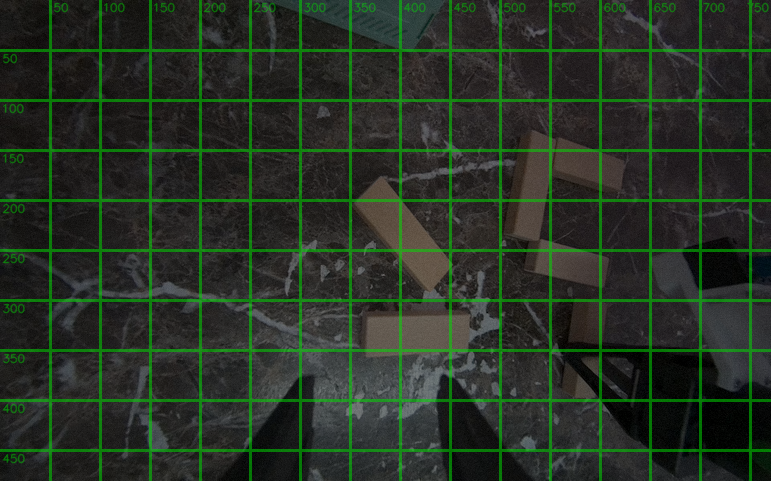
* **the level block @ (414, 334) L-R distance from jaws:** Right by 2.9 centimeters.
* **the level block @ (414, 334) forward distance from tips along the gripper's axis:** 9.6 centimeters.
